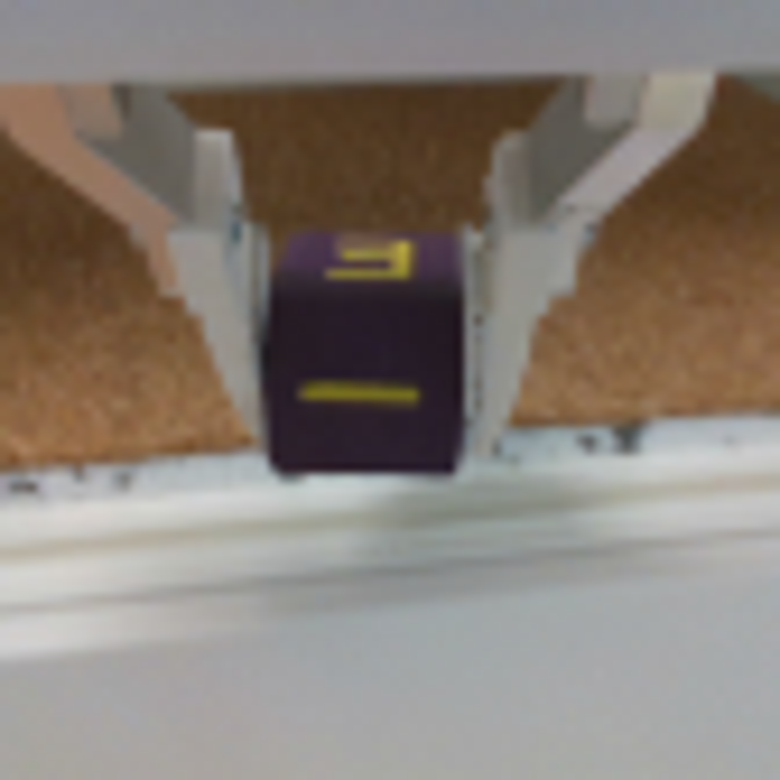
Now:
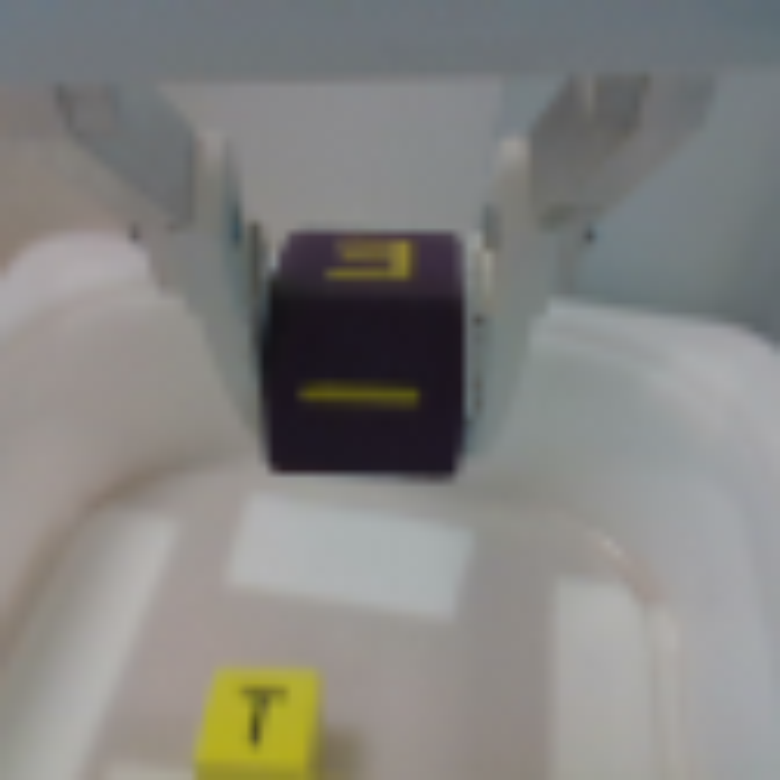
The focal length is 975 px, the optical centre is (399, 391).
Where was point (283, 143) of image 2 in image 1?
out of view
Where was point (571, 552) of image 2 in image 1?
out of view
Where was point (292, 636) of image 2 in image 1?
out of view
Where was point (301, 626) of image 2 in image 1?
out of view
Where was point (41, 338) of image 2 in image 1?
out of view
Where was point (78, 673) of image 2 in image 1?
out of view
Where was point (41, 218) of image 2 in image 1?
out of view
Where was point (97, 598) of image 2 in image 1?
out of view
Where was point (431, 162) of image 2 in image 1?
out of view
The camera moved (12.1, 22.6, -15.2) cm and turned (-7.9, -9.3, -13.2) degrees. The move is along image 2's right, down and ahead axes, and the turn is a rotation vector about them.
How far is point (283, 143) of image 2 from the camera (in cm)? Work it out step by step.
Match in image 1: out of view, so can't triangulate
Estimated depth ≈ 43.2 cm
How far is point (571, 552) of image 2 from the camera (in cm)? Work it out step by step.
Match in image 1: out of view, so can't triangulate
Estimated depth ≈ 41.4 cm
